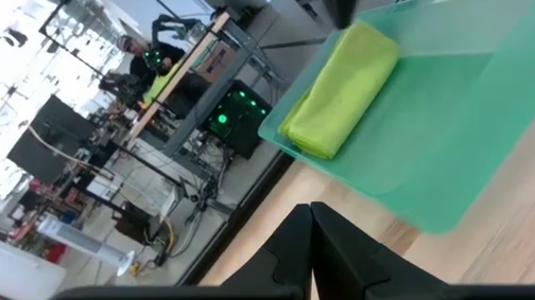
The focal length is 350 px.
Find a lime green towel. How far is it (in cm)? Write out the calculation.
Pixel: (321, 121)
Endpoints: (318, 75), (366, 108)
Span in the image = √((366 - 318)² + (108 - 75)²) = 58 px
Real span ≈ 6.8 cm
Depth = focal length × real span / span in the image = 350 × 6.8 / 58 = 41.0 cm
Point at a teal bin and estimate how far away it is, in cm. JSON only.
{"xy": [481, 34], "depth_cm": 29.2}
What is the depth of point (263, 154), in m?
2.574
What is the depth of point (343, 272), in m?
0.069
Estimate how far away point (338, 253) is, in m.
0.072
